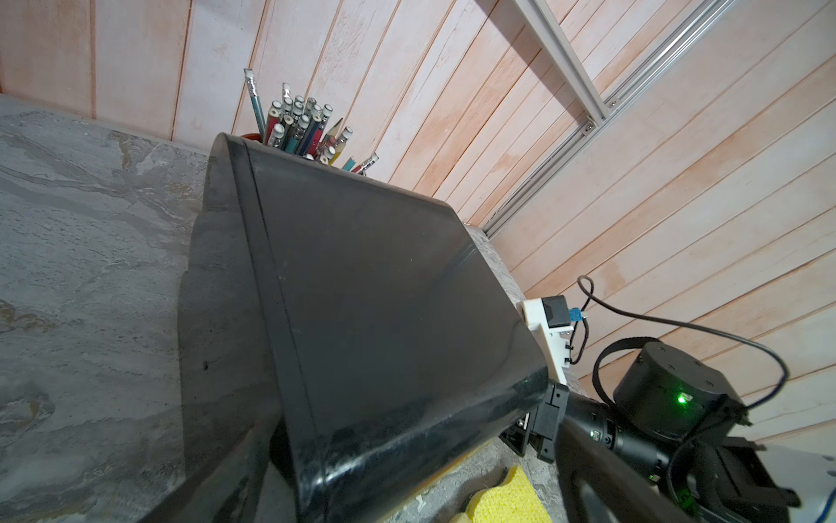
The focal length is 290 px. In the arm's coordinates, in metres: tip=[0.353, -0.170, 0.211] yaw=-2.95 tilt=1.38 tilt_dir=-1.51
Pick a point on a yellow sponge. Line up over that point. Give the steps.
Yellow sponge: at (506, 504)
Going straight down, the gripper lands at: (391, 446)
Error right in the image ~ 0.245 m
Error up in the image ~ 0.048 m, after correcting for the viewing angle (in raw pixels, the point is below the landing spot)
Image right, in the arm's axes = (cos(yaw), sin(yaw)) = (cos(-2.95), sin(-2.95)) = (-0.982, -0.190)
Image up, in the arm's axes = (-sin(yaw), cos(yaw)) = (0.190, -0.982)
Move = error right * image right + error up * image up = 0.245 * (-0.982, -0.190) + 0.048 * (0.190, -0.982) = (-0.231, -0.094) m
Goal = tip + move = (0.353, -0.170) + (-0.231, -0.094) = (0.122, -0.264) m
Distance to move = sqrt((-0.231)**2 + (-0.094)**2) = 0.249 m
Lined up before the move (within 0.02 m)? 0.249 >= 0.02, so no
